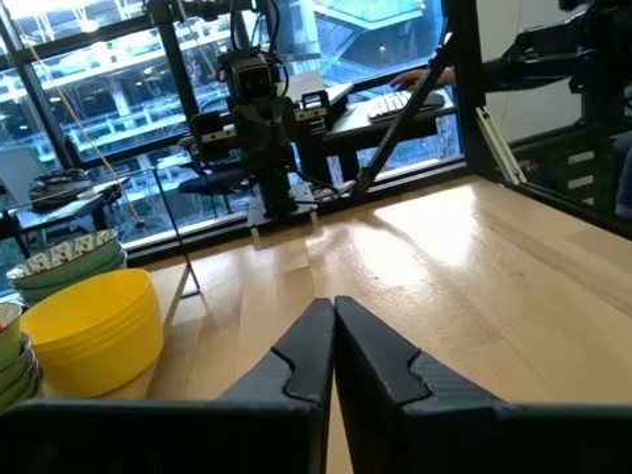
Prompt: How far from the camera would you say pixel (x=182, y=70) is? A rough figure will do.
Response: 51 in

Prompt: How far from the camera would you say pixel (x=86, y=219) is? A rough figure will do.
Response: 88 in

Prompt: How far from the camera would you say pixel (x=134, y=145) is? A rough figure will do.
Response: 120 in

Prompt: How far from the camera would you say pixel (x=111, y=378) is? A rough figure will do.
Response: 13 in

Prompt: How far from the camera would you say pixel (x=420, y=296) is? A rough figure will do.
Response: 18 in

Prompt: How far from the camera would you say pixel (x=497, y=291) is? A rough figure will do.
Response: 17 in

